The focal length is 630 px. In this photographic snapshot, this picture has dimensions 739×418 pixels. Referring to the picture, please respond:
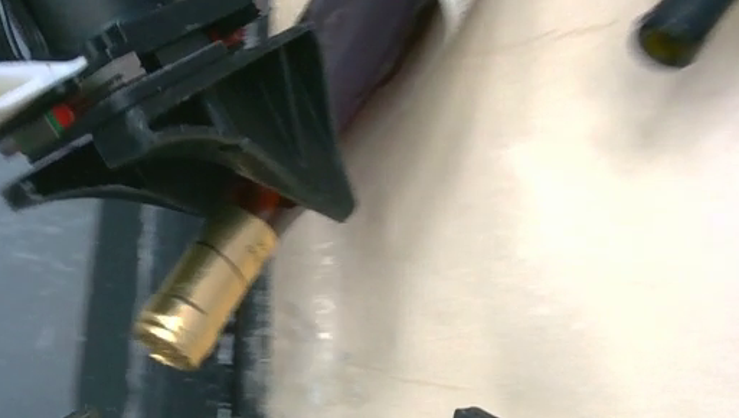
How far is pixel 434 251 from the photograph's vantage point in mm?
365

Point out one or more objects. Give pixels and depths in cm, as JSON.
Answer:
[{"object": "wine bottle", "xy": [370, 16], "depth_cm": 34.1}]

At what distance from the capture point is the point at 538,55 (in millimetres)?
400

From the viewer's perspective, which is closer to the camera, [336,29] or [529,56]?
[336,29]

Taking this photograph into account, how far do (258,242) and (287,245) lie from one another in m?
0.15

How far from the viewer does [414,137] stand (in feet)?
1.31

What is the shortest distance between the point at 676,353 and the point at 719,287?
0.04 meters

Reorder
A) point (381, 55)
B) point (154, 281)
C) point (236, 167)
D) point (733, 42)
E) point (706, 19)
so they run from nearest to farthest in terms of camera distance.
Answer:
point (236, 167)
point (706, 19)
point (381, 55)
point (733, 42)
point (154, 281)

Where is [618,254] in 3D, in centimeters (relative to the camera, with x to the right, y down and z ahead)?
(12.6, 2.4, 33.8)

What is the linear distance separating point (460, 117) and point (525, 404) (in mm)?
173

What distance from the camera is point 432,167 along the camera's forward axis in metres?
0.39

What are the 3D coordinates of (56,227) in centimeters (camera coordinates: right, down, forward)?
(-23.3, 1.3, 44.1)

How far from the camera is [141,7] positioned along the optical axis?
19.8 centimetres

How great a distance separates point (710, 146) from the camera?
34.9 cm

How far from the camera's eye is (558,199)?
35.9 cm

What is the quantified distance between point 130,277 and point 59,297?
0.196ft

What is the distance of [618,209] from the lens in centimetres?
34.7

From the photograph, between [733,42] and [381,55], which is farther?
[733,42]
